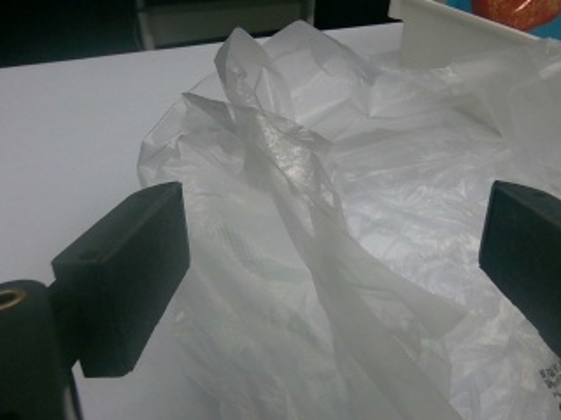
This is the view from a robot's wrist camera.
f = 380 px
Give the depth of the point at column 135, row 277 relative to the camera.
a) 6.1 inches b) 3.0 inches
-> b)
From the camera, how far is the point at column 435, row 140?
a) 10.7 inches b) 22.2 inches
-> a)
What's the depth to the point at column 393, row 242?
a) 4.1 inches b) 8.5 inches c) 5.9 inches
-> b)
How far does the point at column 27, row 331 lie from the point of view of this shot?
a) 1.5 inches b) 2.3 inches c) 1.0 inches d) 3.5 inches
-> b)
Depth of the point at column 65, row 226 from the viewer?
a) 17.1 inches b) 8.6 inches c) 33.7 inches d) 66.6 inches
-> b)
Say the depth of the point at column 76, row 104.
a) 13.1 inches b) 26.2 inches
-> a)
